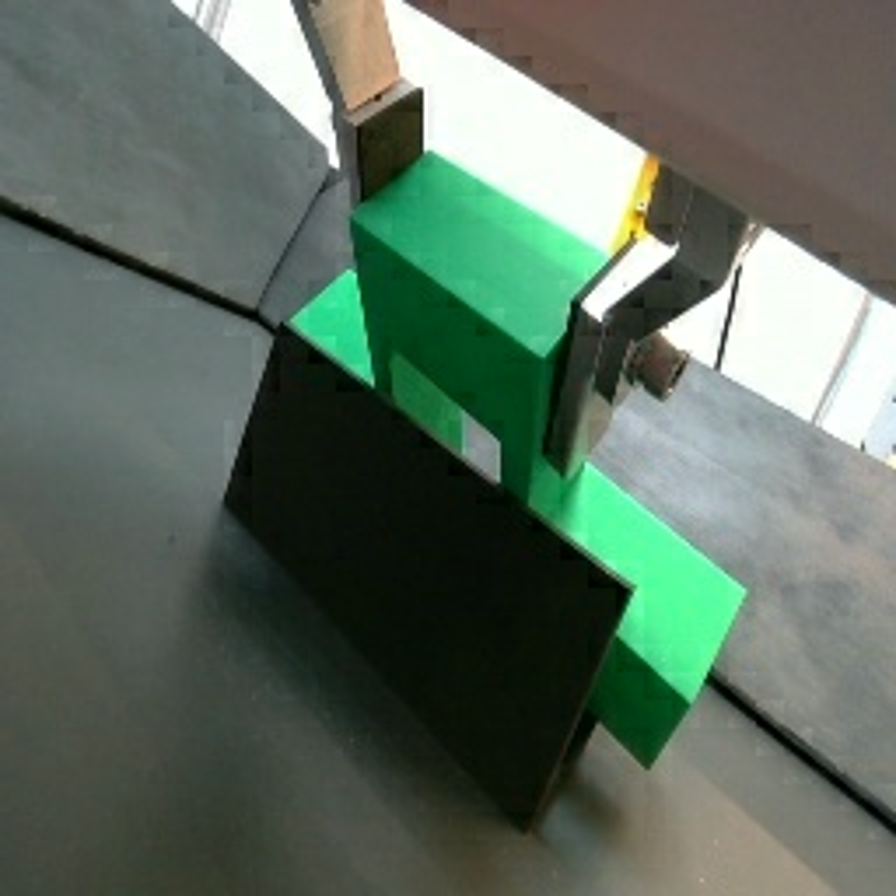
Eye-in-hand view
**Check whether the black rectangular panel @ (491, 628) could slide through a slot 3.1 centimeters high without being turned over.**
nope

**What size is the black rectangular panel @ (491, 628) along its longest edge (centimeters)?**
11.6 centimeters.

